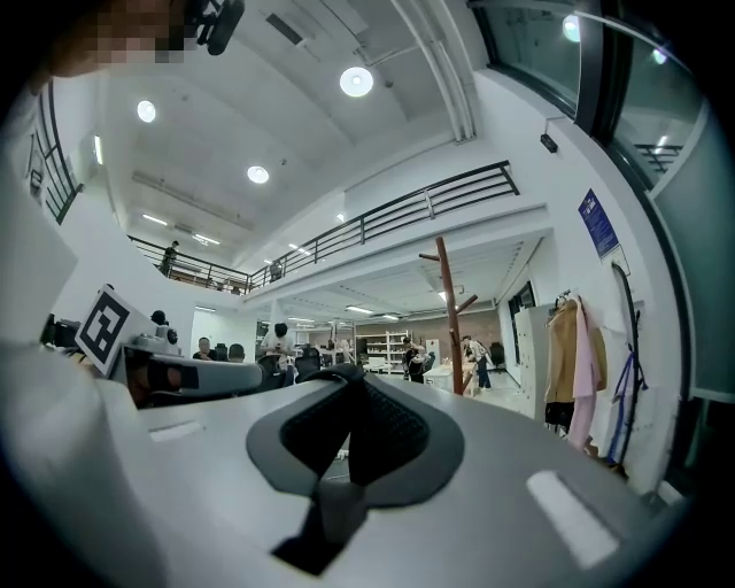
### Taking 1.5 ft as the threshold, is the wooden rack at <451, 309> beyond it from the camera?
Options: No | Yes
Yes

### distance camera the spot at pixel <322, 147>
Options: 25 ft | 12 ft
12 ft

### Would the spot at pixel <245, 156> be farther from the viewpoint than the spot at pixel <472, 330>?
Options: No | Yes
No

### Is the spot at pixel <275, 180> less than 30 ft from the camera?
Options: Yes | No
Yes

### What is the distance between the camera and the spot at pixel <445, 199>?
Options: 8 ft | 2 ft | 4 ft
8 ft

